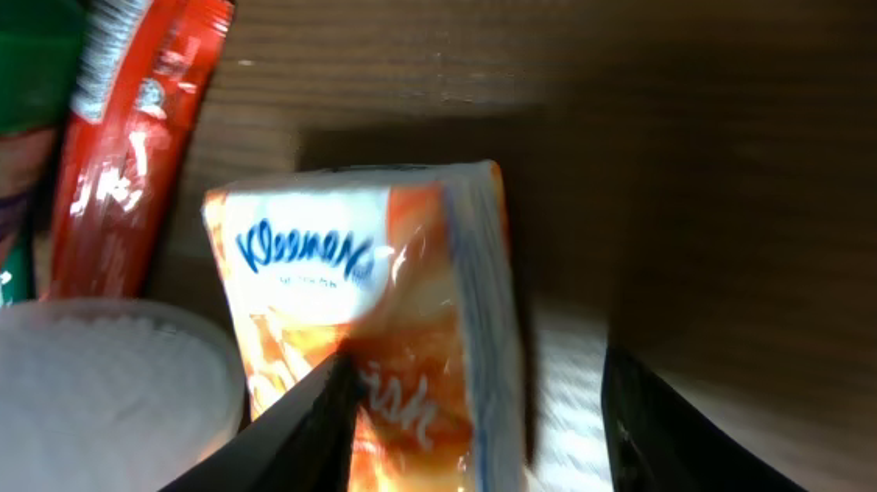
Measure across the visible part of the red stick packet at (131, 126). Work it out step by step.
Real span ~ 2.7 cm
Edges: (72, 116), (187, 136)
Span in the image = sqrt((187 - 72)**2 + (136 - 116)**2) = 117 px
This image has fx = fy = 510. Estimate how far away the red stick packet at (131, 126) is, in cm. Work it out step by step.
Distance from the camera = focal length * real span / span in the image = 510 * 2.7 / 117 = 11.8 cm
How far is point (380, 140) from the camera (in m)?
0.11
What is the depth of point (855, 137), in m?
0.08
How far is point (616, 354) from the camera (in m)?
0.10
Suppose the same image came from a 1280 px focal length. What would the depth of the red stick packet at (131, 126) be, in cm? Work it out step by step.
Distance from the camera = focal length * real span / span in the image = 1280 * 2.7 / 117 = 29.5 cm
